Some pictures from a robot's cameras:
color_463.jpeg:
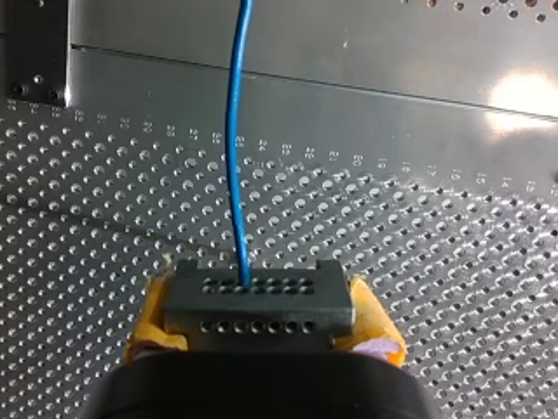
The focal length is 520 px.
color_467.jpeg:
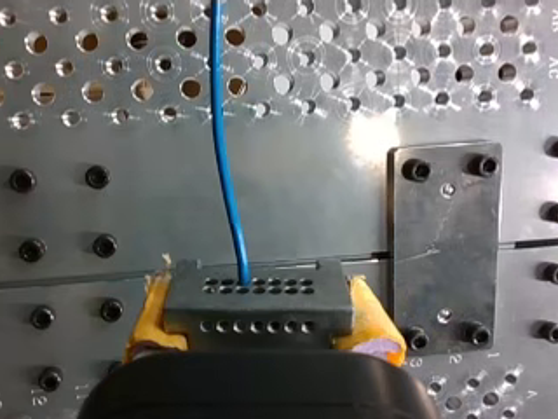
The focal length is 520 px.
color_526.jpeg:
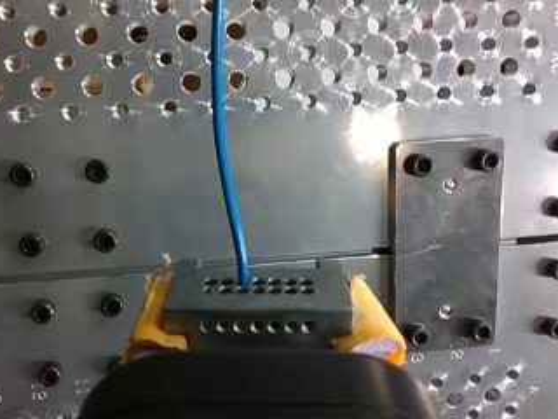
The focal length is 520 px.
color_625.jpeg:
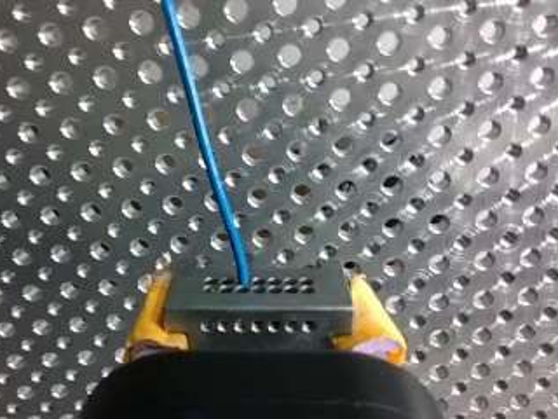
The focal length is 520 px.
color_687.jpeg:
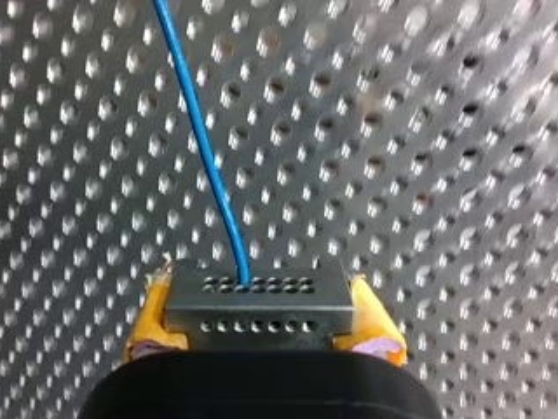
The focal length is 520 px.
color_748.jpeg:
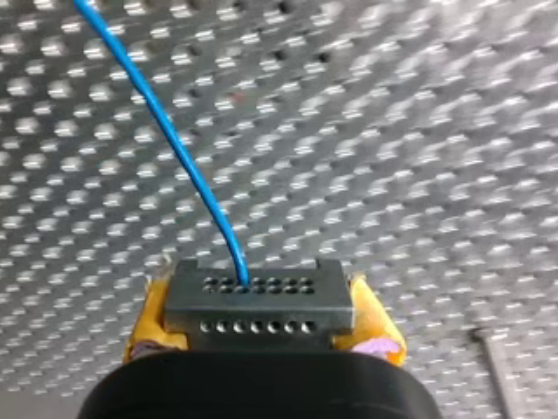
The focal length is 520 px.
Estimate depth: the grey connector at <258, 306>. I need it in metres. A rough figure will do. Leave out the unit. 0.11
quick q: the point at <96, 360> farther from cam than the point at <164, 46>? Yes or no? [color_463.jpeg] yes
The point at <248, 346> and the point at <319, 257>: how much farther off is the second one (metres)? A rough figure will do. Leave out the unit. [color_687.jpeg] 0.15
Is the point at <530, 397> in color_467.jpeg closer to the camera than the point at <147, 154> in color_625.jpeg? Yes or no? no
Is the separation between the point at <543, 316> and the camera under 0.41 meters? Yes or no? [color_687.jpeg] yes
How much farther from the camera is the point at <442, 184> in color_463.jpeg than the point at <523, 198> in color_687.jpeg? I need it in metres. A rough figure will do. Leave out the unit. 0.20
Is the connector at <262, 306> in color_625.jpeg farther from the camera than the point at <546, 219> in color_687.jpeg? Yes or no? no
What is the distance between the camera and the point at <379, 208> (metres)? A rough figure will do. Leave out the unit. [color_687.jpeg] 0.25
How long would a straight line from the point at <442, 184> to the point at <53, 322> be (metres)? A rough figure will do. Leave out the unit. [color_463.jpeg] 0.39
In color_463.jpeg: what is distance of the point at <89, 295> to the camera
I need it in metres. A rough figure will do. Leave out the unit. 0.49
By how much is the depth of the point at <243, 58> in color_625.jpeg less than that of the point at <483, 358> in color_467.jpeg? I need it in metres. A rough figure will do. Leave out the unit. 0.04
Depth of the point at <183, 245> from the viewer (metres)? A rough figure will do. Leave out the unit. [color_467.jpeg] 0.23
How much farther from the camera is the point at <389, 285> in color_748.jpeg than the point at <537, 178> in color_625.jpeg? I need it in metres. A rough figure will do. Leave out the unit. 0.07
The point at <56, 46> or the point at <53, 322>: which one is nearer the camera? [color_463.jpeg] point at <56, 46>
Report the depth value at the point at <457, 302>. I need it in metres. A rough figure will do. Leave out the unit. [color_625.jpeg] 0.25
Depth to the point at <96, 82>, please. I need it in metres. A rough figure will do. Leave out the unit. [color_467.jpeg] 0.21
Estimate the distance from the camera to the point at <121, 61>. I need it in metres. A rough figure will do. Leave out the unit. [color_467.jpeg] 0.22
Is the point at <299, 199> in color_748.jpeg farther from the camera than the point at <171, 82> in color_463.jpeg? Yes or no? no
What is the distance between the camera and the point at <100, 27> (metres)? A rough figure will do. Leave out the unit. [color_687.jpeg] 0.23
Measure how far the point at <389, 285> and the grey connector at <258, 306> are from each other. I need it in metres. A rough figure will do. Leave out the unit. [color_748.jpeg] 0.21
